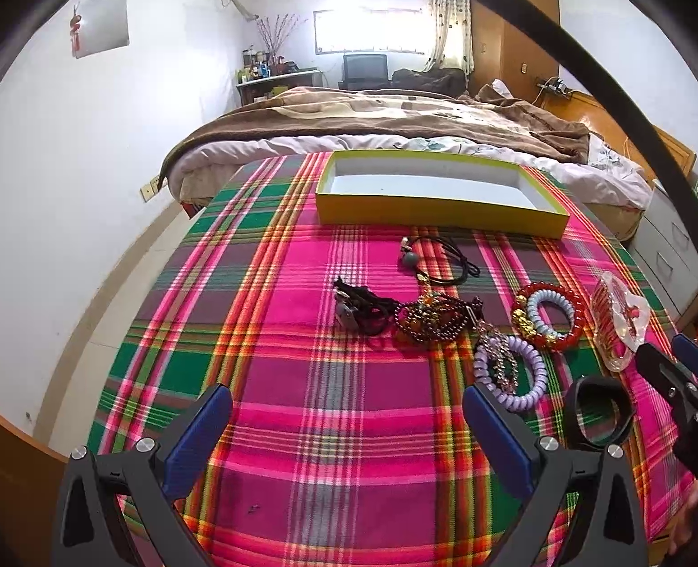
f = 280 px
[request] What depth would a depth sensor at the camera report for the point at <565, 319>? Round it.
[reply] 0.18 m.
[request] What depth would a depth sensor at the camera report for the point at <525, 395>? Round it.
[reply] 0.13 m.
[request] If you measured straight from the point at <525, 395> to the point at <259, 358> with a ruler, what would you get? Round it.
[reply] 0.17 m.
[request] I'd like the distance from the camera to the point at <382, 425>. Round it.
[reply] 0.13 m.
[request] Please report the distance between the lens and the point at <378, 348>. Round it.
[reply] 0.17 m.
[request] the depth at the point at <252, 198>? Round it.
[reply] 0.34 m.
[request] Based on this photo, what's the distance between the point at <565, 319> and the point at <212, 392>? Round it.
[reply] 0.25 m.
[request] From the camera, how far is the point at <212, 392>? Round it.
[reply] 0.09 m.
